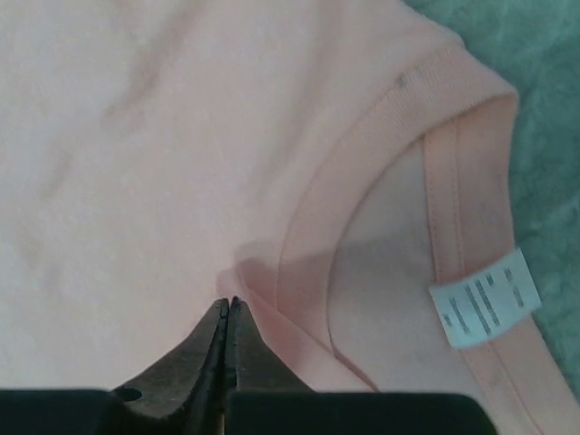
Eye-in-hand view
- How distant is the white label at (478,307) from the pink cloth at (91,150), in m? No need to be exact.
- 0.16 m
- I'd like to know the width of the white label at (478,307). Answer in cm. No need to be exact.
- 4 cm
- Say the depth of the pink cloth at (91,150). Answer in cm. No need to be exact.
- 19 cm
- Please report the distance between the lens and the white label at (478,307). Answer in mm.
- 168 mm
